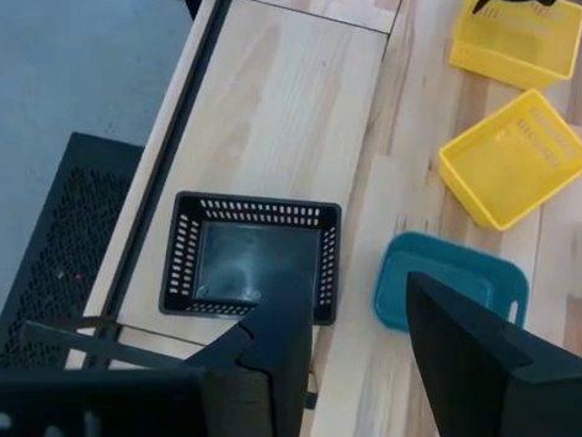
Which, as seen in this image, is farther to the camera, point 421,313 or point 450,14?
point 450,14

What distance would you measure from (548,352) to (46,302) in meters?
0.831

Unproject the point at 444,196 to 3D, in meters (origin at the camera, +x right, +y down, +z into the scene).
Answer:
(0.192, -0.028, 0.482)

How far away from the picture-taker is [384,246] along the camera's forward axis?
467 mm

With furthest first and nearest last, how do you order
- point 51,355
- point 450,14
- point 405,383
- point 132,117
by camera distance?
1. point 132,117
2. point 51,355
3. point 450,14
4. point 405,383

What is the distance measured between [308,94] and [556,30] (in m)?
0.366

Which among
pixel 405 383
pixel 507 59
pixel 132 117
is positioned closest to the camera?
pixel 405 383

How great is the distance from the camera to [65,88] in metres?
1.496

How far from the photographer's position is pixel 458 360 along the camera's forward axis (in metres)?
0.072

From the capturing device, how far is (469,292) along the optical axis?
1.476 feet

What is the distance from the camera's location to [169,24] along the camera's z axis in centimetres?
155.6

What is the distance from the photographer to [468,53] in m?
0.496

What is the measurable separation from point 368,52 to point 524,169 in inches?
9.71

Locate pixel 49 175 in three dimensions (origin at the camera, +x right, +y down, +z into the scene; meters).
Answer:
(-0.814, -0.146, 1.413)

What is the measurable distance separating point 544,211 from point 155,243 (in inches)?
18.27

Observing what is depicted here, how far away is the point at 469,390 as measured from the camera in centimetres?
6.8

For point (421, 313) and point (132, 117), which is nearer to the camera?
point (421, 313)

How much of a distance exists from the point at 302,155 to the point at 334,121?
0.188 ft

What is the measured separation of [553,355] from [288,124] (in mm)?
424

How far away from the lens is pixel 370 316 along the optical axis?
0.447 meters

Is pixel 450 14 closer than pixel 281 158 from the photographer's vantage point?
No

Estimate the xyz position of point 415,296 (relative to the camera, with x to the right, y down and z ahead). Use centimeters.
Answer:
(3.0, 1.9, 9.5)

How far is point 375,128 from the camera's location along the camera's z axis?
1.665 ft
